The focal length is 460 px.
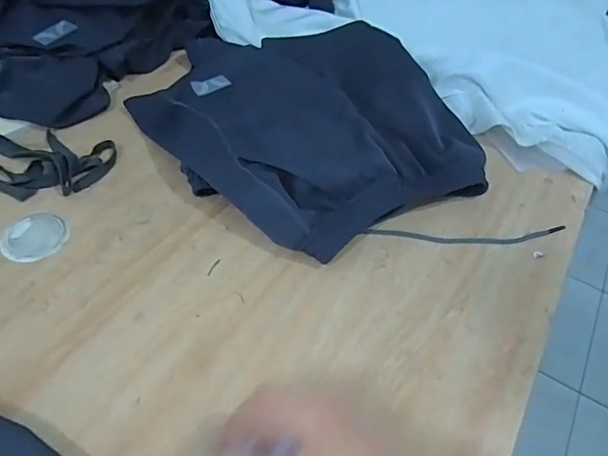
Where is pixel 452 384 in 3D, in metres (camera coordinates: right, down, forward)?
(0.133, 0.141, 0.414)

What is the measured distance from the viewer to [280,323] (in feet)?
1.46

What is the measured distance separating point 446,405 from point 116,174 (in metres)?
0.44

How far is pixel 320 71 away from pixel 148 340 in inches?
17.44

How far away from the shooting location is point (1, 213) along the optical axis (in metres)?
0.51

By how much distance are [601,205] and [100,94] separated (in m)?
1.77

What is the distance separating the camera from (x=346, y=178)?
1.627ft

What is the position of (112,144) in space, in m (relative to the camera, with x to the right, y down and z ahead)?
(-0.243, -0.106, 0.586)

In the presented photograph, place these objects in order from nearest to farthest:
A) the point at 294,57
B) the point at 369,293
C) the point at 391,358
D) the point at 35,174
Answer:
the point at 391,358, the point at 369,293, the point at 35,174, the point at 294,57

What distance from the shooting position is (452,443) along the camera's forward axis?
0.38m

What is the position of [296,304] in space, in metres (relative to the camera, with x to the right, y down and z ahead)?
(-0.007, 0.076, 0.458)

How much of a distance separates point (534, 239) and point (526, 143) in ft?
0.50

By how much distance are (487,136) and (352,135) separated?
228 millimetres

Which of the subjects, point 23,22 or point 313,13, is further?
point 313,13

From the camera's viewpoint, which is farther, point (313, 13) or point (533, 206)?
point (313, 13)

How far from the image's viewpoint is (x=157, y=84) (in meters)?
0.68

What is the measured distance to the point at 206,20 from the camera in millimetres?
757

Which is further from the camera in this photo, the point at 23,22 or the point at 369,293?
the point at 23,22

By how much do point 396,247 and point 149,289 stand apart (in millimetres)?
265

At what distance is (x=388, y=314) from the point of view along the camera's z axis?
455 millimetres

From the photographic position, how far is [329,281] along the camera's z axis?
18.80 inches

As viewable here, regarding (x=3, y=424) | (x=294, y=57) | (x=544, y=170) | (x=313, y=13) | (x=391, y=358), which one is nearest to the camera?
(x=3, y=424)

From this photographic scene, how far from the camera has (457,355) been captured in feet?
1.42
